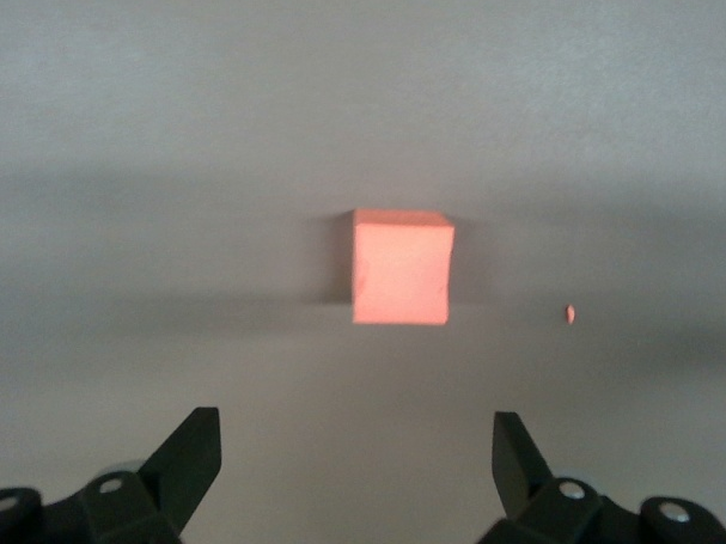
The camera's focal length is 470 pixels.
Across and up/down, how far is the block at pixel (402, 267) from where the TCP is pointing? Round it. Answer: 0.02 metres to the right / 0.05 metres up
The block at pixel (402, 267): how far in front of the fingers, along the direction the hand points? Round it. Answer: 0.11 metres
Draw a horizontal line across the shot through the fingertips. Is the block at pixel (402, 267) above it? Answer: yes
